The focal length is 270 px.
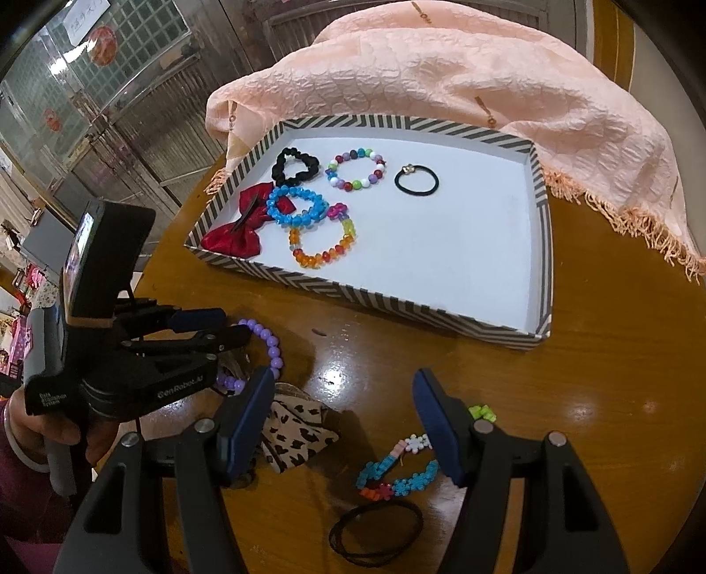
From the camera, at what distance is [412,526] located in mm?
128

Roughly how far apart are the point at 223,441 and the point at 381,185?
0.259m

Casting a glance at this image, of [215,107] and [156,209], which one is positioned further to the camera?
[156,209]

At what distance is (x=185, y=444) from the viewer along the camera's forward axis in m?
0.062

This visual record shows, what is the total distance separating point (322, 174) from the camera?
11.28 inches

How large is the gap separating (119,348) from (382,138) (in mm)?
338

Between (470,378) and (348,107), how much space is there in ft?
1.126

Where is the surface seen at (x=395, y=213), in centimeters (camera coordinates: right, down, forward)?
(4.9, -8.2, 23.7)

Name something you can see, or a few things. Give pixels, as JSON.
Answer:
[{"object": "flower bracelet", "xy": [396, 477]}]

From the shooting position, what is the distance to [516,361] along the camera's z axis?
161 mm

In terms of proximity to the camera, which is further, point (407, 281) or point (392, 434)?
point (407, 281)

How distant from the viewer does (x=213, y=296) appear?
0.826ft

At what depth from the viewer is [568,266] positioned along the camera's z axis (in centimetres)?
17.8

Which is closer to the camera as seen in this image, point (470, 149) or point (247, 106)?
point (470, 149)

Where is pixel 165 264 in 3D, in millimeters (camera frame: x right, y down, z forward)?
(-236, -49, 304)

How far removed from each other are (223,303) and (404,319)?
167mm

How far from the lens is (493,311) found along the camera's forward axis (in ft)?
0.588

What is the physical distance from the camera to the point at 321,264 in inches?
9.13
